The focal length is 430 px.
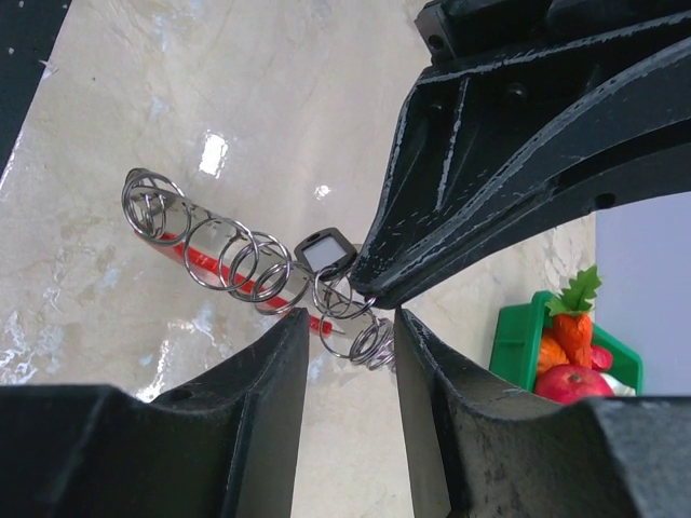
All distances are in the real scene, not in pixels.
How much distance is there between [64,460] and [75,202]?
30.1cm

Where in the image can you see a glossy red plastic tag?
[204, 258]

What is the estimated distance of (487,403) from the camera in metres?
0.068

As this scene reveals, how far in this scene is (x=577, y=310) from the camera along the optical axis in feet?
1.420

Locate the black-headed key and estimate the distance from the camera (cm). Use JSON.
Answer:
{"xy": [324, 250], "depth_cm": 16.2}

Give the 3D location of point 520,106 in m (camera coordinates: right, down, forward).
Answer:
(0.054, -0.052, 0.137)

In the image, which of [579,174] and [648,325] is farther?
[648,325]

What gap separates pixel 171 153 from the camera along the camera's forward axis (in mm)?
316

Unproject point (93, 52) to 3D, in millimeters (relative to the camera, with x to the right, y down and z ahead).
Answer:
(-183, -150, 295)

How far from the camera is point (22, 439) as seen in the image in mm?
32

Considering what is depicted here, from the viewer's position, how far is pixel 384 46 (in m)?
0.456

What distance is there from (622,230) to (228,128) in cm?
59.2

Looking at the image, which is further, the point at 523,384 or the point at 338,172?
the point at 523,384

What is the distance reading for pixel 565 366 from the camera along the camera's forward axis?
41.8cm

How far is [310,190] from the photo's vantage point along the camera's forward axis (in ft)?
1.248

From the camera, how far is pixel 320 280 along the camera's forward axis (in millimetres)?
156

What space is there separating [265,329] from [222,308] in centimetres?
3.8

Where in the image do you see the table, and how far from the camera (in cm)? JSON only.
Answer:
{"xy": [130, 97], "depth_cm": 30.5}

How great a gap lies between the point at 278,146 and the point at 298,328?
0.912 feet

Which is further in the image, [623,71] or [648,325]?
[648,325]
